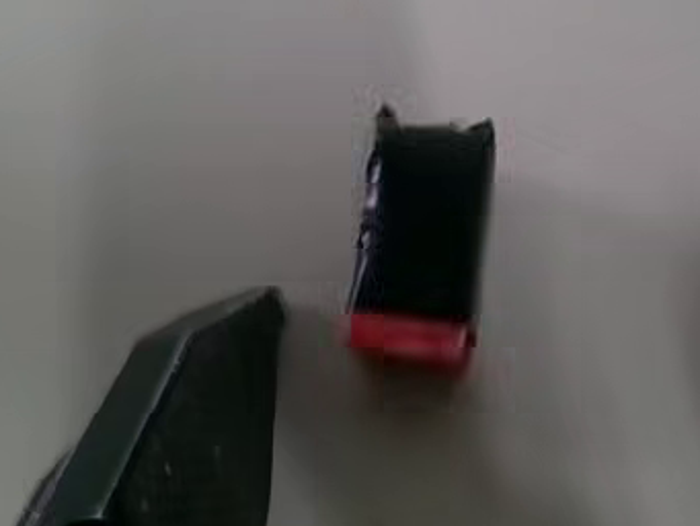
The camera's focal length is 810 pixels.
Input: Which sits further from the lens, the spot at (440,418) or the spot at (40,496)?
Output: spot at (440,418)
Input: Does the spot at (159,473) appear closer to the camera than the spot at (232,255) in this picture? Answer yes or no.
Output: yes
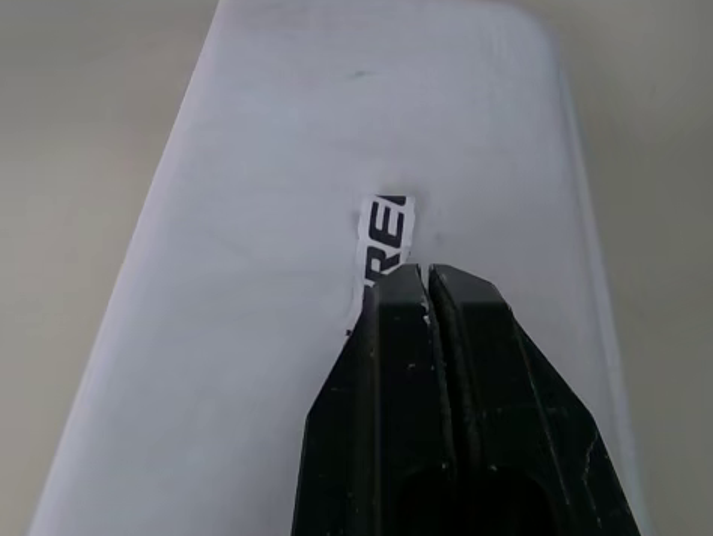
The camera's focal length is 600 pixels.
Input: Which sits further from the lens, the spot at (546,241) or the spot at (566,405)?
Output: spot at (546,241)
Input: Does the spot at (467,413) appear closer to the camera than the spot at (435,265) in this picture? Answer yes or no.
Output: yes
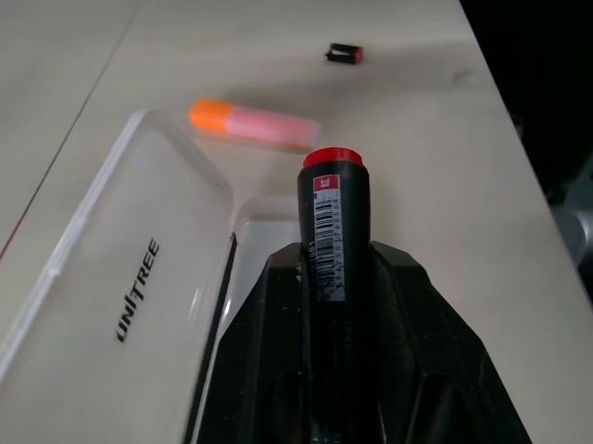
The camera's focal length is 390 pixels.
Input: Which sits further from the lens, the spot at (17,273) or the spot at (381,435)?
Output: spot at (17,273)
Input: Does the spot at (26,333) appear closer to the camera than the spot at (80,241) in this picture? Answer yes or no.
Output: yes
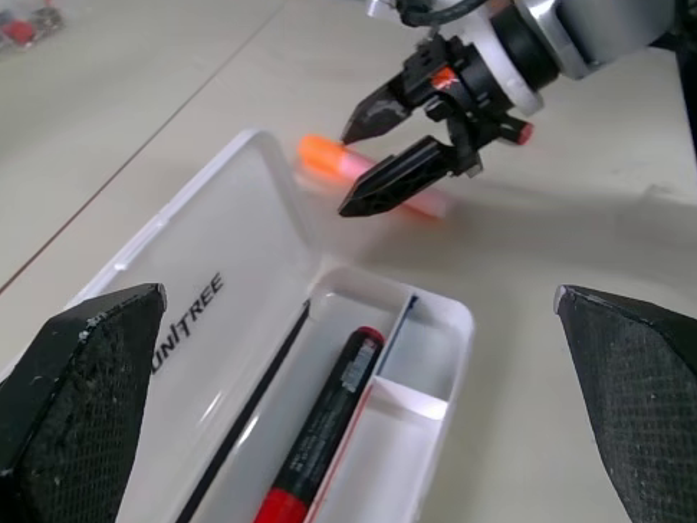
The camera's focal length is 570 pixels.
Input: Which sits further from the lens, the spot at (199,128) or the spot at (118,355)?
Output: spot at (199,128)
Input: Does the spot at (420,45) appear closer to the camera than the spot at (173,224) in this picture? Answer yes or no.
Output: no
